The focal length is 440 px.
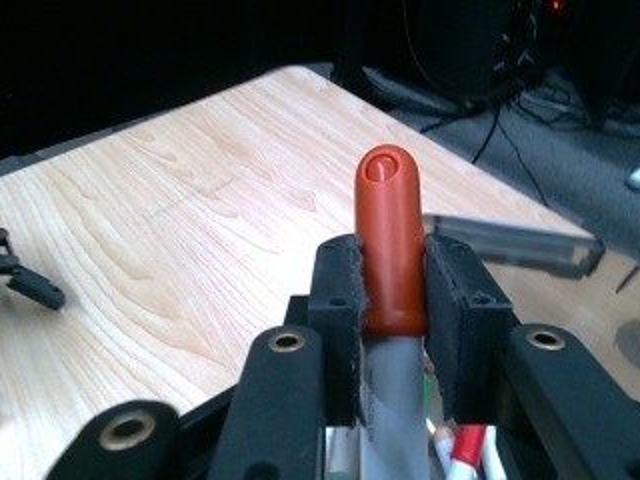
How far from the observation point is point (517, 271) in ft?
0.839

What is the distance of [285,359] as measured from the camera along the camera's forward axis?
0.066 meters

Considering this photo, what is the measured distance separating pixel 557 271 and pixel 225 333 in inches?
9.53

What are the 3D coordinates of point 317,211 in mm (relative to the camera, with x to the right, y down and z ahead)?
(-2, -29, 436)

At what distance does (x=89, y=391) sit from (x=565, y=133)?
5.913 ft

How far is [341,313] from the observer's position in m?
0.073

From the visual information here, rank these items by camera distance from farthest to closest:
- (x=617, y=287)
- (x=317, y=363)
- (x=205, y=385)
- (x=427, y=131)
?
(x=427, y=131) → (x=205, y=385) → (x=617, y=287) → (x=317, y=363)

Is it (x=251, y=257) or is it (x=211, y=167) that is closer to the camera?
(x=251, y=257)

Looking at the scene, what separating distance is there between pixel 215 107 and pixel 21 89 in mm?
686

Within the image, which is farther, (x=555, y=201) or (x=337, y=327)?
(x=555, y=201)

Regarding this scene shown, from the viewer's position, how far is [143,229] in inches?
16.63

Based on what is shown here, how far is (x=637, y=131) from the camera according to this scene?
160.5 centimetres

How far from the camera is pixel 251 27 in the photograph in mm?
1339

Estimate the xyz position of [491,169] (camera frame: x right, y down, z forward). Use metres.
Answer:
(0.607, -0.252, 1.496)

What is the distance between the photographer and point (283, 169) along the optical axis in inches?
18.86

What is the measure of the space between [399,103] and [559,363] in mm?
1793

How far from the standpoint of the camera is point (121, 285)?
0.380 metres
